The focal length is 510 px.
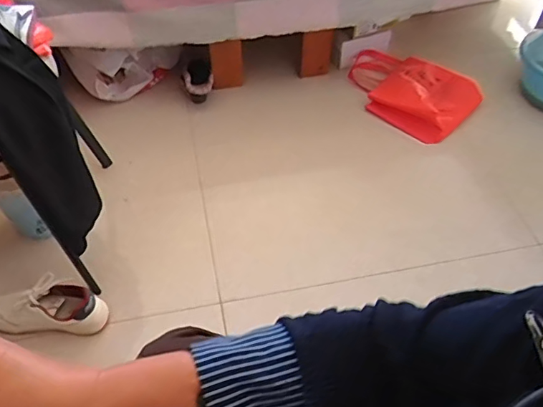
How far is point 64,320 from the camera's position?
3.372ft

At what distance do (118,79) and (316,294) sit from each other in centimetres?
92.5

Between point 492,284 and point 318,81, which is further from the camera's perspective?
point 318,81

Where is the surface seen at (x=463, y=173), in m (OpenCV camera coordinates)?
(0.607, -0.096, 1.608)

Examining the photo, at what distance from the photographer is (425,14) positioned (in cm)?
149.2

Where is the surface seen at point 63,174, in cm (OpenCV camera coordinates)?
(-38.8, -5.4, 94.8)

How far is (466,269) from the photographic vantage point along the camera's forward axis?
1240 millimetres

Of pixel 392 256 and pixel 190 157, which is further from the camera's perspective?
pixel 190 157

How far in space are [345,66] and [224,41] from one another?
1.343 ft

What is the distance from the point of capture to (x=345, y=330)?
14.83 inches

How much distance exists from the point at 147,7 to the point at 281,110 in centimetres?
47.9

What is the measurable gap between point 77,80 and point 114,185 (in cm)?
40.4

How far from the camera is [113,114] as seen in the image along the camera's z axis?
145.3 centimetres

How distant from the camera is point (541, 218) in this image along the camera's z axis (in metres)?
1.29

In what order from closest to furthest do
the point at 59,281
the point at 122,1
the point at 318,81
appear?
the point at 59,281 < the point at 122,1 < the point at 318,81

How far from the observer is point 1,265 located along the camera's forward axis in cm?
122.0

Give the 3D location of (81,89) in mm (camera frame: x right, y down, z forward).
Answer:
(-582, -350, 1556)

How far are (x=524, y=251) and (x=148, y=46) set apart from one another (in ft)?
3.83

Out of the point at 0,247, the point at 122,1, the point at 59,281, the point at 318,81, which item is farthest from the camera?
the point at 318,81

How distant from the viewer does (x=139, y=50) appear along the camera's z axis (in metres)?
1.51

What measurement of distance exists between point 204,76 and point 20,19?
66.8 cm

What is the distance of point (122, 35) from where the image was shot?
1354 millimetres
